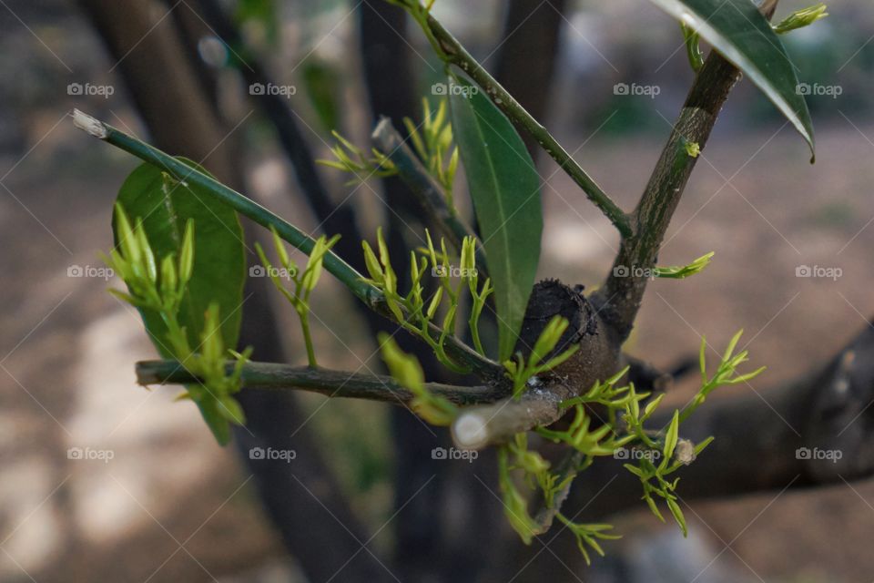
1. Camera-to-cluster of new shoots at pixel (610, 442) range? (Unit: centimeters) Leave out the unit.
24.5
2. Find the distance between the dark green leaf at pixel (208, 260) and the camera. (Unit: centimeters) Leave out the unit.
29.4
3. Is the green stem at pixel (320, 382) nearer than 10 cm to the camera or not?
no
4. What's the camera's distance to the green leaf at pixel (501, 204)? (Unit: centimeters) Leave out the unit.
25.7
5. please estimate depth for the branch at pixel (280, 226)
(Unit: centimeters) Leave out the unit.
27.2
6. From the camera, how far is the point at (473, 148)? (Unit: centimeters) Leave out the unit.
26.6
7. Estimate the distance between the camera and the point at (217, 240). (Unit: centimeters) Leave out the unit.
29.3
